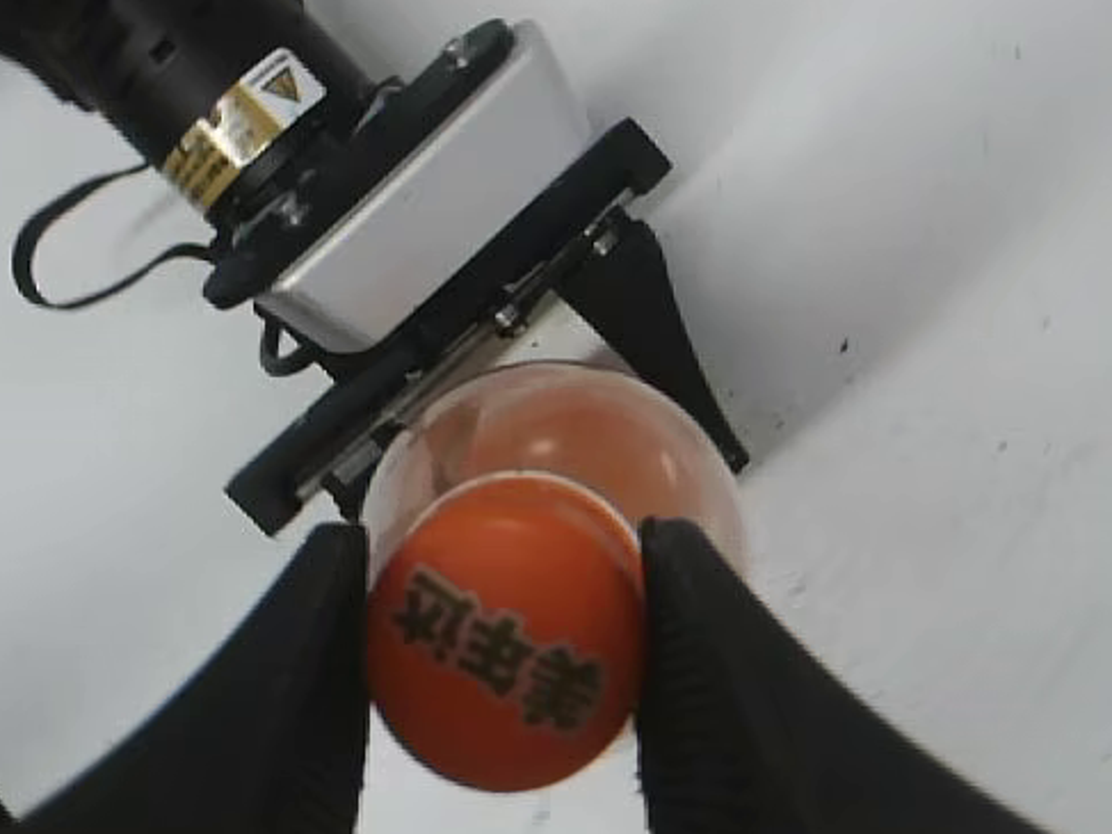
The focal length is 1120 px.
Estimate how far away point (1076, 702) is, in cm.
32.9
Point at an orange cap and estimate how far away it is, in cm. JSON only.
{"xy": [505, 620], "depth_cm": 10.6}
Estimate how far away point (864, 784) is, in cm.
7.3
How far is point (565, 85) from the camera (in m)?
0.214
